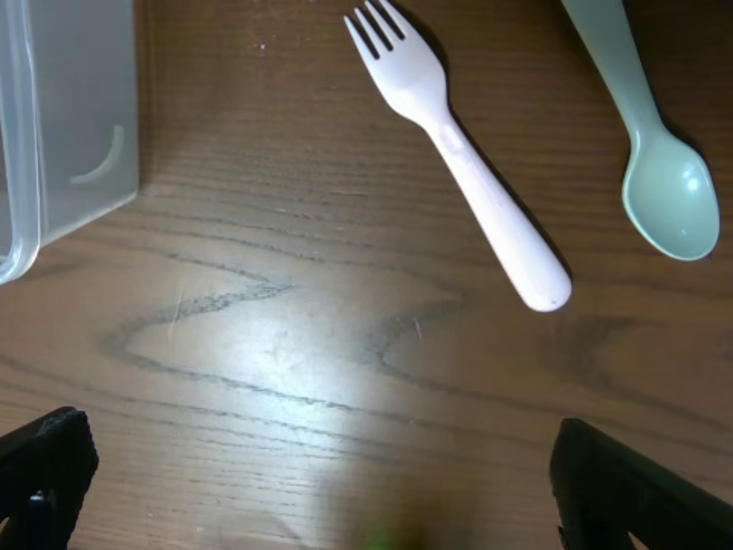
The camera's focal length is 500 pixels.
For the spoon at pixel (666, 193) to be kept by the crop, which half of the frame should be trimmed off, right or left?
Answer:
left
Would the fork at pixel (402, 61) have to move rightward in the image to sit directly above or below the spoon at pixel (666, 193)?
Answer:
yes
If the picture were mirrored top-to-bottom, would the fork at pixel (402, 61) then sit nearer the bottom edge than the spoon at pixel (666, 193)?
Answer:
yes
